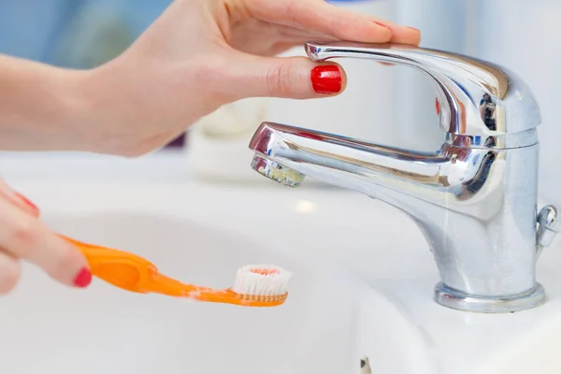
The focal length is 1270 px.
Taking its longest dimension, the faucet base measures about five centimetres.
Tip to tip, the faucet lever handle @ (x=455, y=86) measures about eleven centimetres.
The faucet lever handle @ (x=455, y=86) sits fifty-six centimetres from the camera.
